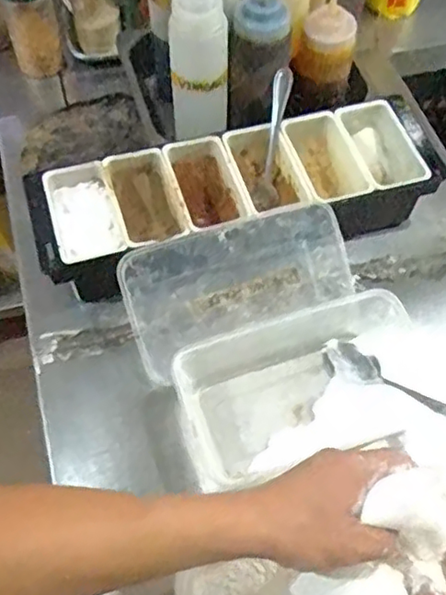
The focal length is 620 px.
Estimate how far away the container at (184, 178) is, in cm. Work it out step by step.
Edges: (191, 139), (215, 226)
Physical size ≈ 11.3 cm
Size in the image = √((215 − 191)² + (226 − 139)²) = 90 px
Distance from the camera = focal length × physical size ÷ size in the image = 620 × 11.3 ÷ 90 = 77.8 cm
